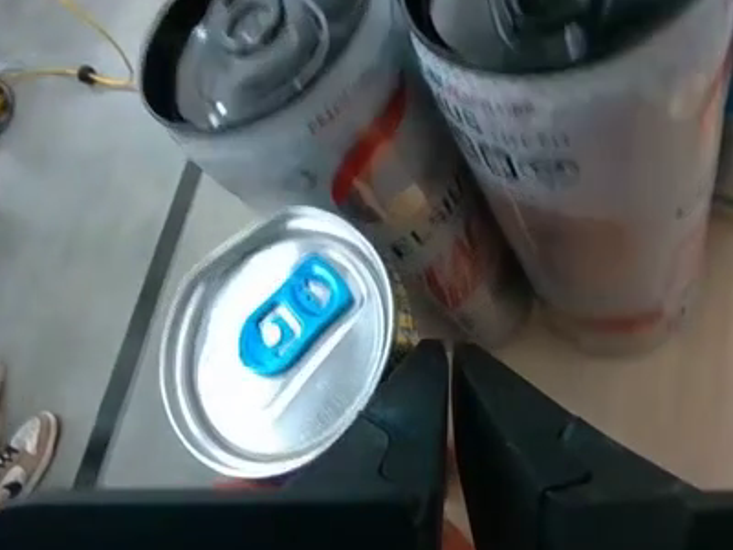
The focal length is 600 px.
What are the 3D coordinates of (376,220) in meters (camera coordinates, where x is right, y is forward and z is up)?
(0.002, 0.136, 0.012)

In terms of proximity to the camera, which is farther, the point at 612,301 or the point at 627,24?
the point at 612,301

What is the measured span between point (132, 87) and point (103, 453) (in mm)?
1206

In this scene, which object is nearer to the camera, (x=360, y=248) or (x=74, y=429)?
(x=360, y=248)

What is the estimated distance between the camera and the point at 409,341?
10.8cm

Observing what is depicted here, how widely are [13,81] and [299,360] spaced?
2.754 meters

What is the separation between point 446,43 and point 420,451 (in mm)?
69

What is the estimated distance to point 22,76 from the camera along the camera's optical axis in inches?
92.57

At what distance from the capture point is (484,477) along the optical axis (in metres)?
0.079

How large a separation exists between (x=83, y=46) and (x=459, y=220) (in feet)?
8.198

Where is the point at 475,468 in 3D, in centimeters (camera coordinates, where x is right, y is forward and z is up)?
(1.5, 8.3, -2.7)

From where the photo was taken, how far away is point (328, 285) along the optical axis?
11.3cm

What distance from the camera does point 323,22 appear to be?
0.112 metres

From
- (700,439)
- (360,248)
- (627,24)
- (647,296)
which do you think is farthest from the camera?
(700,439)

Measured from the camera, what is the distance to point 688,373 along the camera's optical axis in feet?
0.659

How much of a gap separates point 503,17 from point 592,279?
7.7 cm

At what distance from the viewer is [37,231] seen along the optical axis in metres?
1.918

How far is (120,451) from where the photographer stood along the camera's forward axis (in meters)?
1.427

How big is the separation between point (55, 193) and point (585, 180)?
84.31 inches

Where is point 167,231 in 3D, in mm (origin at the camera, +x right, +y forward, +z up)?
(-547, 1660, 119)

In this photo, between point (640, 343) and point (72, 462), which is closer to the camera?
point (640, 343)

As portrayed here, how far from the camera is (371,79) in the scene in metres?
0.109

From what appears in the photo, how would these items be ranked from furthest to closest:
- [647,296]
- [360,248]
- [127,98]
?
[127,98]
[647,296]
[360,248]
